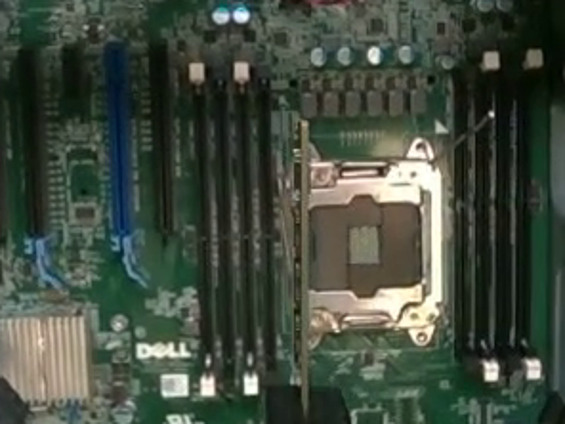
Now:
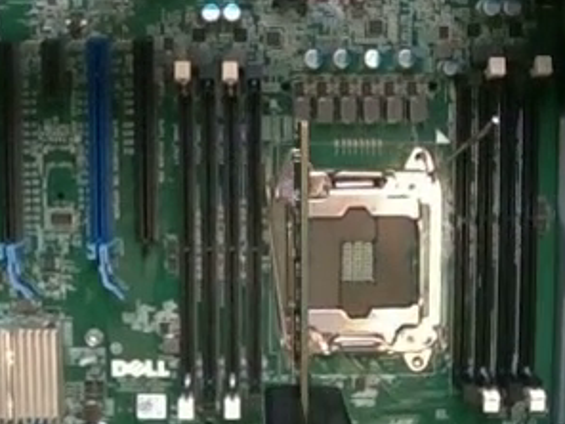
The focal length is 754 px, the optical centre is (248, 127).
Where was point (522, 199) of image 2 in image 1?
[516, 184]
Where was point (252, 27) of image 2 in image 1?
[261, 28]
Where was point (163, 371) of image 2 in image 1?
[184, 352]
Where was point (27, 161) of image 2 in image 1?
[51, 160]
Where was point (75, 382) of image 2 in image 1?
[102, 365]
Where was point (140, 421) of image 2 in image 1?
[164, 399]
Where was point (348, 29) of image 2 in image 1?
[351, 28]
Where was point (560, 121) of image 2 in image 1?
[550, 110]
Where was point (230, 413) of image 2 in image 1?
[248, 389]
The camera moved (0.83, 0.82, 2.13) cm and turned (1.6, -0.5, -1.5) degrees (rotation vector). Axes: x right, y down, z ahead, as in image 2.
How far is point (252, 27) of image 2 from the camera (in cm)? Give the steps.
Match in image 1: (261, 28)
Lens distortion: small
Without the rotation = (261, 28) rotated by (-1.6, 0.5, 1.5) degrees = (270, 50)
Shift in y = 50 − 27 = 23 px
Pixels from centre = 50 − 127 = -77 px
Depth = (focal length × move down − pixels from centre × move ahead) / shift = (754 × 0.82 − (-77) × 2.13) / 23 = (618.28 − (-164.01)) / 23 = 782.29 / 23 = 34.0 cm
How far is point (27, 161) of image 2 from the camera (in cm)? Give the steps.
Match in image 1: (51, 160)
Lens distortion: small
Without the rotation = (51, 160) rotated by (-1.6, 0.5, 1.5) degrees = (57, 176)
Shift in x = 57 − 27 = 30 px
Pixels from centre = 57 − 248 = -191 px
Depth = (focal length × move right − pixels from centre × move ahead) / shift = (754 × 0.83 − (-191) × 2.13) / 30 = (625.82 − (-406.83)) / 30 = 1032.65 / 30 = 34.4 cm
